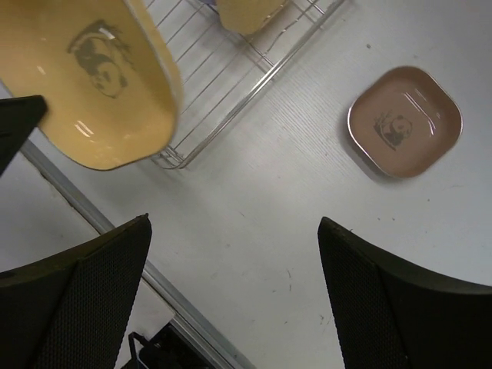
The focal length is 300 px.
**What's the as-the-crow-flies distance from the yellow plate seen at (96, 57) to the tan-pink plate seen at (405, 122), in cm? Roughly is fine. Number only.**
42

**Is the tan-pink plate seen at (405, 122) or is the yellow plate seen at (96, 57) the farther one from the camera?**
tan-pink plate

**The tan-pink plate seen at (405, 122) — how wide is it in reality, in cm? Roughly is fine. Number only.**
14

